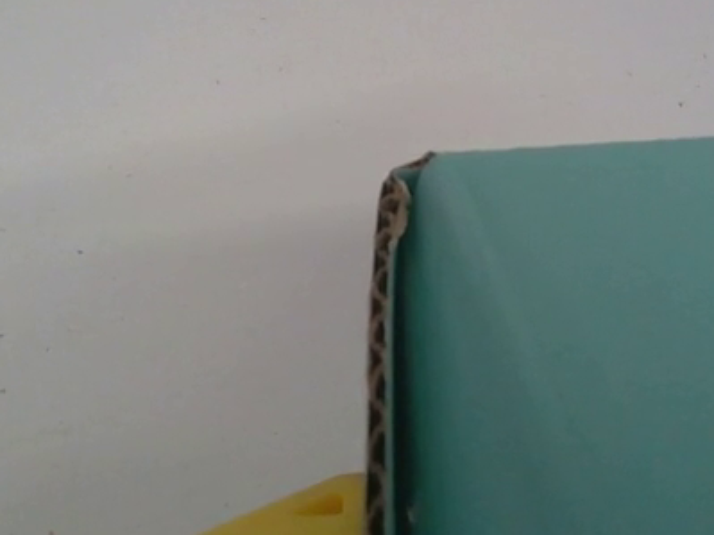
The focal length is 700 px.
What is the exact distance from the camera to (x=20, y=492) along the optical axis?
0.141 m

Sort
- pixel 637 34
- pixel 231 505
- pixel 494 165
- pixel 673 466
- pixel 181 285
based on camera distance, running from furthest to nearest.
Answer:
pixel 637 34, pixel 181 285, pixel 231 505, pixel 494 165, pixel 673 466

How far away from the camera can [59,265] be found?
17.3 centimetres

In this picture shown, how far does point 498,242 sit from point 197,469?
8.9 cm

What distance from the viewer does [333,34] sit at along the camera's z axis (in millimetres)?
231

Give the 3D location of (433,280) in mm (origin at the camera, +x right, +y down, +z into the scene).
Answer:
(10, 2, 89)

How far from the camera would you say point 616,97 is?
220mm

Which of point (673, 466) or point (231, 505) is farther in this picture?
point (231, 505)

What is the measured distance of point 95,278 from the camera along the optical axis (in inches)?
6.73

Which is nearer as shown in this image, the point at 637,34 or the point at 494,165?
the point at 494,165

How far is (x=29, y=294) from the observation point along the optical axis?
0.167 meters

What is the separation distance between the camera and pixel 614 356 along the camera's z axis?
7.4 centimetres

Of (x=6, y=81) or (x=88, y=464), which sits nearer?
(x=88, y=464)

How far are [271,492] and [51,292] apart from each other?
0.238ft

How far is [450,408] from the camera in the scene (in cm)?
7.9

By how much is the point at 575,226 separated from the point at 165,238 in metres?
0.118

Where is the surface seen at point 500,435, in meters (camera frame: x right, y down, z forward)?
(0.015, 0.017, 0.071)

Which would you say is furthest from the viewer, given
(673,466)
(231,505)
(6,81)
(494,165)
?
(6,81)

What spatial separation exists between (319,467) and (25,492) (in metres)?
0.058

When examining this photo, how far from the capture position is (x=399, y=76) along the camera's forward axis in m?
0.221

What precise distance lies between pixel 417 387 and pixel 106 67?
17.3cm

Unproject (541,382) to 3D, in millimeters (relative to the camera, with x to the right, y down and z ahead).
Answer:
(19, 12, 72)

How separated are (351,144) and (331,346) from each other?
0.066 m
